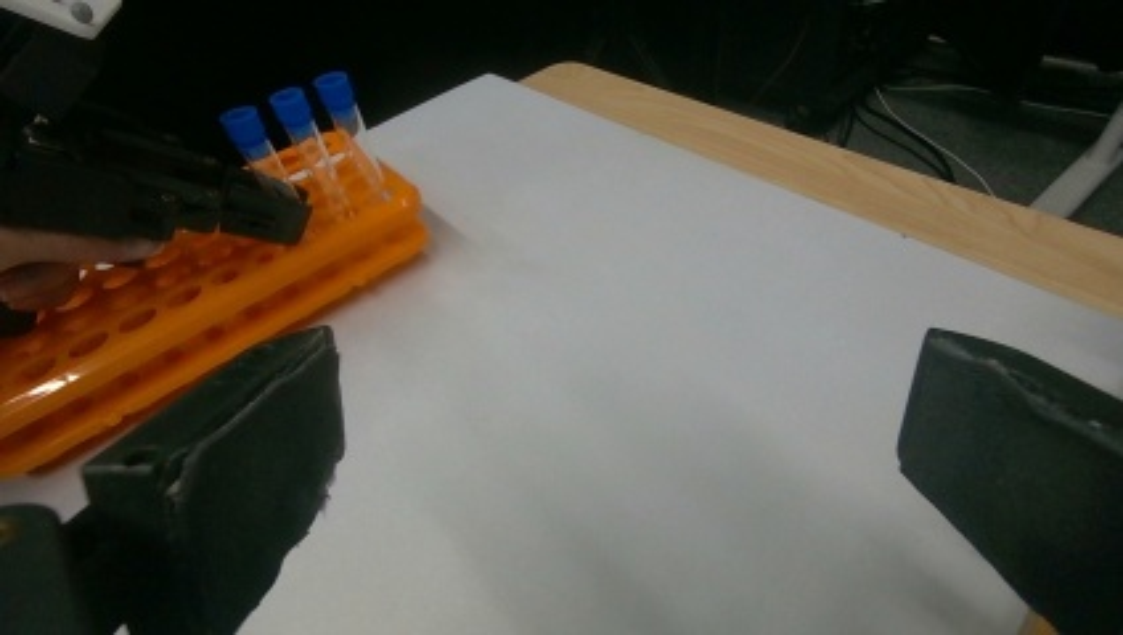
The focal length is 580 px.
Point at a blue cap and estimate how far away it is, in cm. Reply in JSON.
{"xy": [332, 85], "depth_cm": 27.9}
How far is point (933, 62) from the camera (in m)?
1.745
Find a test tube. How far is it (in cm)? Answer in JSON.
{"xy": [287, 99], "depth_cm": 27.6}
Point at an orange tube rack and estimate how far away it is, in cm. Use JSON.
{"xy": [157, 321], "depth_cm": 27.6}
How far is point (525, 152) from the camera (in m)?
0.442
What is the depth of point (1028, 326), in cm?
27.0
